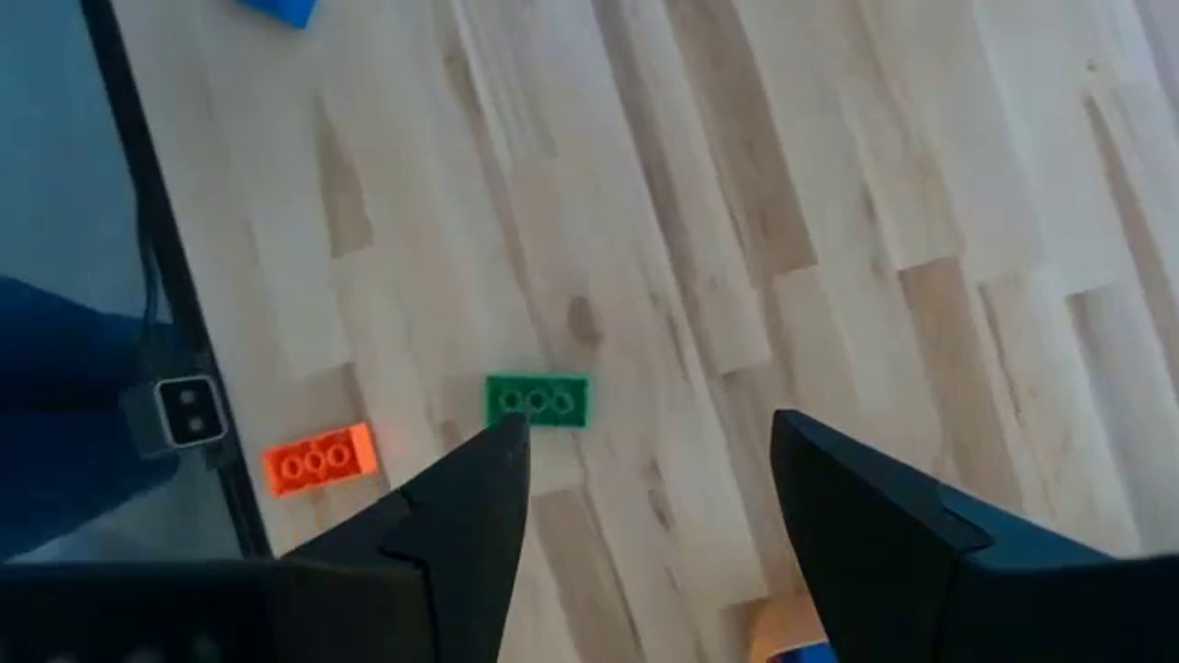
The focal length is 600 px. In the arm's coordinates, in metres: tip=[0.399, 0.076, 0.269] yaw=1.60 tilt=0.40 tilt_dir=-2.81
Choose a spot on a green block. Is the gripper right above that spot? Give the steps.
Green block: pixel (549, 396)
Going straight down, the gripper lands at: (672, 372)
Offset right in the image ≈ -0.073 m
Offset up in the image ≈ -0.015 m
Image right, in the arm's axes = (cos(yaw), sin(yaw)) = (cos(1.60), sin(1.60)) = (-0.029, 1.000)
Image up, in the arm's axes = (-sin(yaw), cos(yaw)) = (-1.000, -0.029)
Move = offset right × image right + offset up × image up = -0.073 × (-0.029, 1.000) + (-0.015) × (-1.000, -0.029) = (0.017, -0.073) m
New position = tip + move = (0.399, 0.076) + (0.017, -0.073) = (0.416, 0.003) m
Distance to move = √(0.017² + (-0.073)²) = 0.075 m
Lined up (within 0.02 m)? 0.075 ≥ 0.02, so no
